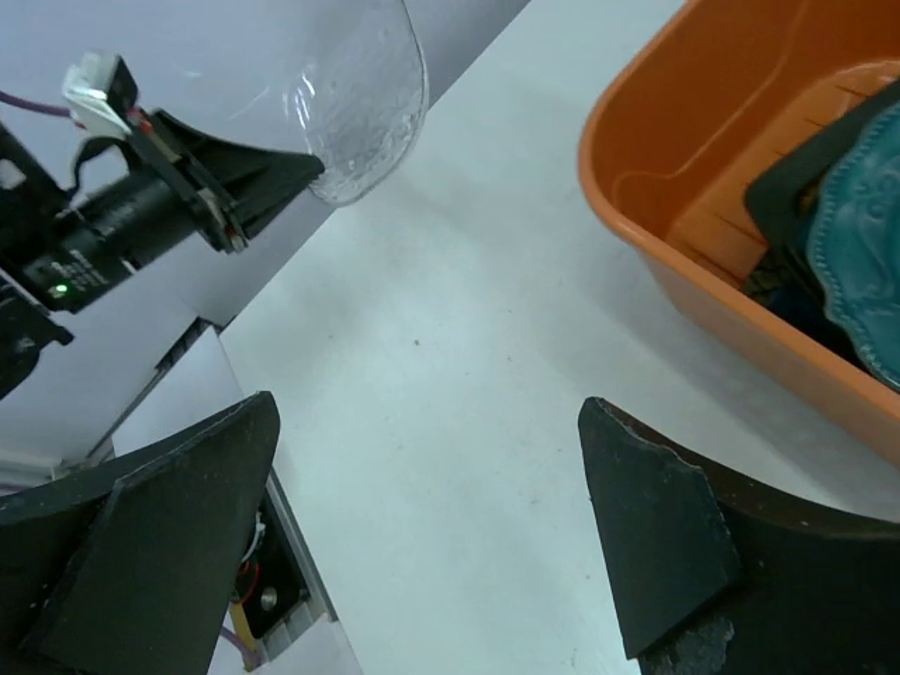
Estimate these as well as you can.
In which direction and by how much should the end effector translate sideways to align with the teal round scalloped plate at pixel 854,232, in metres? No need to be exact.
0.22 m to the right
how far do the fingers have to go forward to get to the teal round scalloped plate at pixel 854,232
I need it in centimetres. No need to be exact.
15 cm
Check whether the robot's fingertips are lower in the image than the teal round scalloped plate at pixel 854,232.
yes
